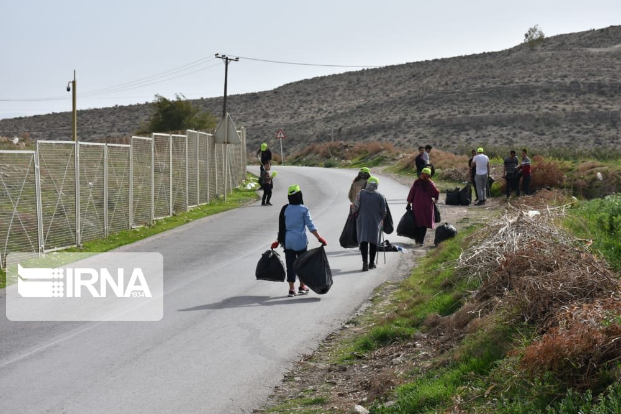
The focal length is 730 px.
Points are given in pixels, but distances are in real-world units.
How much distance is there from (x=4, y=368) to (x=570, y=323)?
17.8 feet

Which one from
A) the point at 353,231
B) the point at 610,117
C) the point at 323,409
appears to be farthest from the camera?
the point at 610,117

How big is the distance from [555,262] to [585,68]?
76.9 m

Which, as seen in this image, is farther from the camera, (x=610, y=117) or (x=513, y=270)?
(x=610, y=117)

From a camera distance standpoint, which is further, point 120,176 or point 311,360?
point 120,176

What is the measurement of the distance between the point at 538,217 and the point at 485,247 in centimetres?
154

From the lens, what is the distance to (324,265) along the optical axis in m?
10.6

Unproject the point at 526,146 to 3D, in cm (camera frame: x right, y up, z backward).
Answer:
(1685, 472, -5684)

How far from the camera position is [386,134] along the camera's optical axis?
7012cm

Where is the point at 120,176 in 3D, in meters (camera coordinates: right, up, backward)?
(-4.81, 0.76, -18.45)

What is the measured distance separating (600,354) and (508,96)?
72359mm

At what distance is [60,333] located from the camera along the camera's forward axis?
884 cm

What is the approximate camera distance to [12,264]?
44.4 feet

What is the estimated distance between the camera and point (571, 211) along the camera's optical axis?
46.0ft

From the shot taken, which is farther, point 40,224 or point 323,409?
point 40,224

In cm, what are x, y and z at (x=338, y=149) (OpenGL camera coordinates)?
(220, 458, -5822)

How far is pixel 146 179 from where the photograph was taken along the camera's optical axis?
20.2 metres

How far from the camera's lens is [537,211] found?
11688 millimetres

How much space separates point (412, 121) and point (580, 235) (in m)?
61.9

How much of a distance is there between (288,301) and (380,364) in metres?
3.31

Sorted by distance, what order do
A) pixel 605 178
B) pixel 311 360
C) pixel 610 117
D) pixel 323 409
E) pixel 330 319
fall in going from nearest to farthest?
pixel 323 409
pixel 311 360
pixel 330 319
pixel 605 178
pixel 610 117

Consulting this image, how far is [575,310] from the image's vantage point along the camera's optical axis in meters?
5.79

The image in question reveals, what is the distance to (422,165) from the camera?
2478cm
